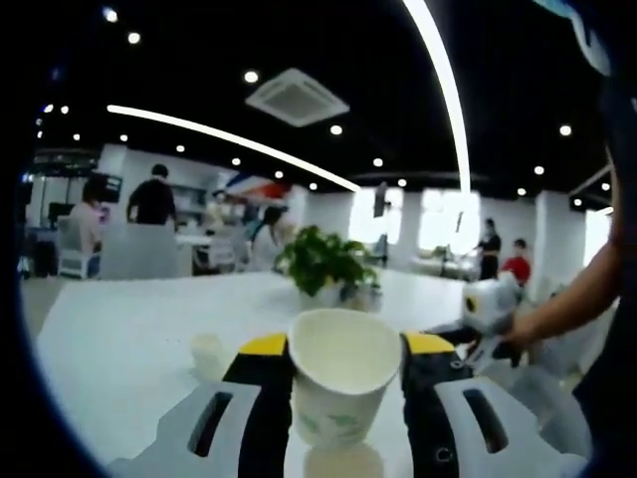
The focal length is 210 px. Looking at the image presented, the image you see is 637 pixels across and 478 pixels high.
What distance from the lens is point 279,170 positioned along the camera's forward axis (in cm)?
608.5

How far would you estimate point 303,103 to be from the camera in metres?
2.005

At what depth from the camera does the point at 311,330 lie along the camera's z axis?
0.114 metres

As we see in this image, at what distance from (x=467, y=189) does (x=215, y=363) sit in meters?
5.638

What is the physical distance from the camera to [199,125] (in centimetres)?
245.3

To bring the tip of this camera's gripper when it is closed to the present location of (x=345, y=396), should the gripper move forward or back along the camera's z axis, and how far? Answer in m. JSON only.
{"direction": "back", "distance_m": 0.044}

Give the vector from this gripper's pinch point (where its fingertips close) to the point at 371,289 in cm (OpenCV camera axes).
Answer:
(12.8, 12.4, 70.2)

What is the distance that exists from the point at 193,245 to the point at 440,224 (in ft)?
17.383

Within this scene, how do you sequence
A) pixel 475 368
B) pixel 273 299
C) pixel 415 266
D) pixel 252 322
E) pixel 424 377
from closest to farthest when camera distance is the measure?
pixel 424 377
pixel 475 368
pixel 252 322
pixel 273 299
pixel 415 266

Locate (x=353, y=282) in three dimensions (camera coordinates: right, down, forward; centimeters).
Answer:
(5.2, 14.1, 80.3)

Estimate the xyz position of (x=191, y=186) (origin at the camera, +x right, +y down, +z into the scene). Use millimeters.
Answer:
(-3538, -1391, 3998)

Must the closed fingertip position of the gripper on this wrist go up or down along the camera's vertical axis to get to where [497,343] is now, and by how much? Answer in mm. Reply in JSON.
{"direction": "down", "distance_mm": 84}

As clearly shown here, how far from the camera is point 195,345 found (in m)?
0.279

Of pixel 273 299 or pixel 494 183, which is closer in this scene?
pixel 273 299

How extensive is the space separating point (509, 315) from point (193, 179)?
5606mm

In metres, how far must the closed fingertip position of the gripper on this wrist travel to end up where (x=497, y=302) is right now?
0.246

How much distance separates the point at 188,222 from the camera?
3.974 metres

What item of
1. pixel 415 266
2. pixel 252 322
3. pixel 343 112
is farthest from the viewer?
pixel 415 266

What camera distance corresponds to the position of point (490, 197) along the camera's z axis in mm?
4334

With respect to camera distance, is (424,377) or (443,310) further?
(443,310)

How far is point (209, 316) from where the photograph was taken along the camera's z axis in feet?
1.819

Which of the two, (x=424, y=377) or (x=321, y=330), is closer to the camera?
(x=424, y=377)

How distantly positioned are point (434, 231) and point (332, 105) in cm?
417.2

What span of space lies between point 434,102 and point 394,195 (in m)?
3.653

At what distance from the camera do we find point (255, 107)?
6.779 feet

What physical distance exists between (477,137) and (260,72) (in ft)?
10.847

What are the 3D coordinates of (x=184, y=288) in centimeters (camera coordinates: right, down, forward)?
(-67.7, 18.7, 72.7)
